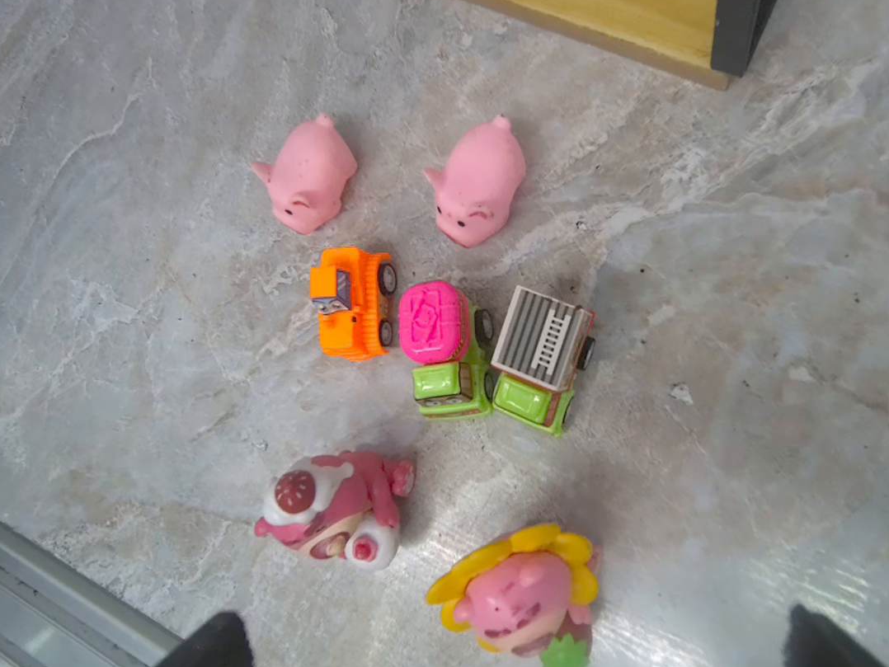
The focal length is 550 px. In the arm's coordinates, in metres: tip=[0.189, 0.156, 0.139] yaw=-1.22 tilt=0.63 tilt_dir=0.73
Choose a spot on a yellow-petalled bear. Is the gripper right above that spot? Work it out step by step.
Yellow-petalled bear: at (522, 600)
Spot straight below the gripper: (602, 499)
Offset right in the picture ≈ -0.019 m
Offset up in the picture ≈ -0.020 m
Picture right, in the arm's axes = (cos(yaw), sin(yaw)) = (cos(-1.22), sin(-1.22)) = (0.344, -0.939)
Picture up, in the arm's axes = (-sin(yaw), cos(yaw)) = (0.939, 0.344)
Move = offset right × picture right + offset up × picture up = -0.019 × (0.344, -0.939) + (-0.020) × (0.939, 0.344) = (-0.025, 0.011) m
New position = tip + move = (0.189, 0.156) + (-0.025, 0.011) = (0.164, 0.167) m
Length of the move = √((-0.025)² + 0.011²) = 0.027 m
Lined up (within 0.02 m)? 0.027 ≥ 0.02, so no
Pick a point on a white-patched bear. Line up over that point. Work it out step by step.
White-patched bear: at (335, 509)
Spot straight below the gripper: (602, 499)
Offset right in the picture ≈ -0.089 m
Offset up in the picture ≈ 0.002 m
Picture right, in the arm's axes = (cos(yaw), sin(yaw)) = (cos(-1.22), sin(-1.22)) = (0.344, -0.939)
Picture up, in the arm's axes = (-sin(yaw), cos(yaw)) = (0.939, 0.344)
Move = offset right × picture right + offset up × picture up = -0.089 × (0.344, -0.939) + 0.002 × (0.939, 0.344) = (-0.029, 0.084) m
New position = tip + move = (0.189, 0.156) + (-0.029, 0.084) = (0.160, 0.240) m
Length of the move = √((-0.029)² + 0.084²) = 0.089 m
Lined up before moving (within 0.02 m)? 0.089 ≥ 0.02, so no
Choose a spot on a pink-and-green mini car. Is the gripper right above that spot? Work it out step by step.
Pink-and-green mini car: at (442, 346)
Spot straight below the gripper: (602, 499)
Offset right in the picture ≈ -0.055 m
Offset up in the picture ≈ 0.056 m
Picture right, in the arm's axes = (cos(yaw), sin(yaw)) = (cos(-1.22), sin(-1.22)) = (0.344, -0.939)
Picture up, in the arm's axes = (-sin(yaw), cos(yaw)) = (0.939, 0.344)
Move = offset right × picture right + offset up × picture up = -0.055 × (0.344, -0.939) + 0.056 × (0.939, 0.344) = (0.034, 0.071) m
New position = tip + move = (0.189, 0.156) + (0.034, 0.071) = (0.223, 0.227) m
Length of the move = √(0.034² + 0.071²) = 0.079 m
Lined up (within 0.02 m)? 0.079 ≥ 0.02, so no
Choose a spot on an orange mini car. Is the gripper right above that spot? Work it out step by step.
Orange mini car: at (353, 301)
Spot straight below the gripper: (602, 499)
Offset right in the picture ≈ -0.098 m
Offset up in the picture ≈ 0.075 m
Picture right, in the arm's axes = (cos(yaw), sin(yaw)) = (cos(-1.22), sin(-1.22)) = (0.344, -0.939)
Picture up, in the arm's axes = (-sin(yaw), cos(yaw)) = (0.939, 0.344)
Move = offset right × picture right + offset up × picture up = -0.098 × (0.344, -0.939) + 0.075 × (0.939, 0.344) = (0.037, 0.118) m
New position = tip + move = (0.189, 0.156) + (0.037, 0.118) = (0.226, 0.274) m
Length of the move = √(0.037² + 0.118²) = 0.124 m
Lined up (within 0.02 m)? 0.124 ≥ 0.02, so no
